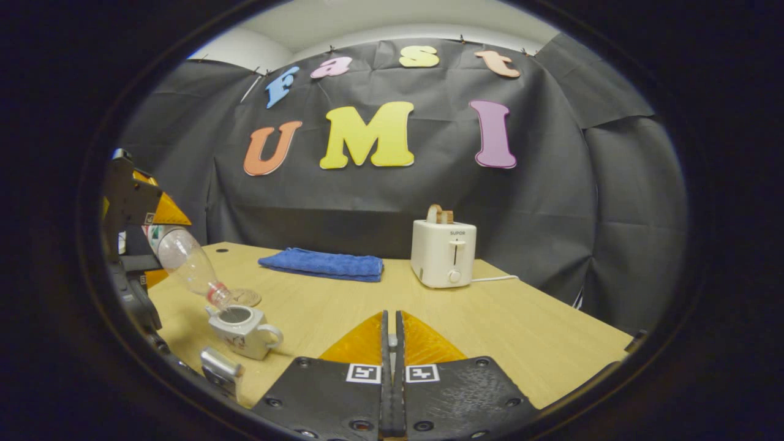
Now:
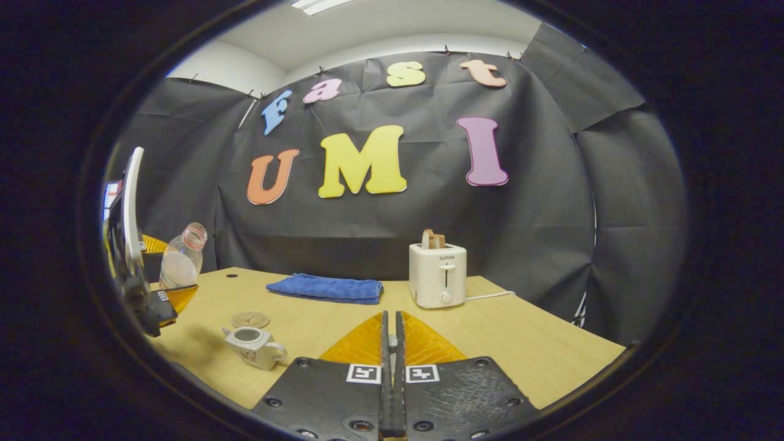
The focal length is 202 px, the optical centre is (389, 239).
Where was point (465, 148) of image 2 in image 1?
[475, 129]
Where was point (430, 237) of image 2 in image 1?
[437, 212]
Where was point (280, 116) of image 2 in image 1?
[285, 90]
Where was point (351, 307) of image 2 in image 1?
[351, 284]
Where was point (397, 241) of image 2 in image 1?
[400, 216]
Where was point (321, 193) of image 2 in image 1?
[322, 164]
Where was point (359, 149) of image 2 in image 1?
[366, 122]
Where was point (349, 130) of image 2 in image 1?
[357, 103]
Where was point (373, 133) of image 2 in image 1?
[382, 108]
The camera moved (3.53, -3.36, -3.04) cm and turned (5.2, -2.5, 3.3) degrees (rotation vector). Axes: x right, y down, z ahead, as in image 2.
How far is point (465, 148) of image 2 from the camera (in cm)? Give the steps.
In image 1: (475, 129)
Lens distortion: too large to triangulate
Depth ≈ 62.5 cm
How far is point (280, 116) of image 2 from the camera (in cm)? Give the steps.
In image 1: (285, 90)
Lens distortion: too large to triangulate
Depth ≈ 83.1 cm
